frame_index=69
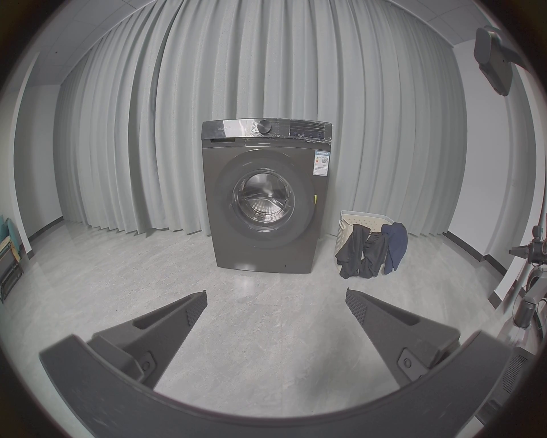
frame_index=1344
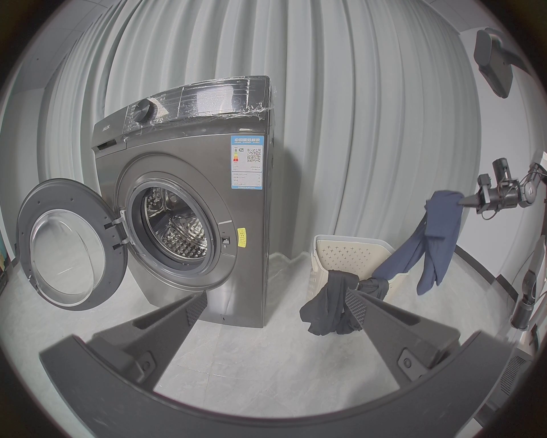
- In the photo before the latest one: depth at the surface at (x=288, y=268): 85.9 centimeters
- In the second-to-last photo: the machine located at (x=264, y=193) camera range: 75.5 centimeters
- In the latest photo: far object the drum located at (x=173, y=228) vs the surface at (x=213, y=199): the drum located at (x=173, y=228)
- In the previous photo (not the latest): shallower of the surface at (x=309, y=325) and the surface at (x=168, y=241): the surface at (x=309, y=325)
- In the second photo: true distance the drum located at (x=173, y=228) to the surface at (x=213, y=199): 51.2 centimeters
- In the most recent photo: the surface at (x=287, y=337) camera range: 52.9 centimeters
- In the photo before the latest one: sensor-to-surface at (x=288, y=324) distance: 58.7 centimeters
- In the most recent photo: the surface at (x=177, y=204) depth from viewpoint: 66.4 centimeters
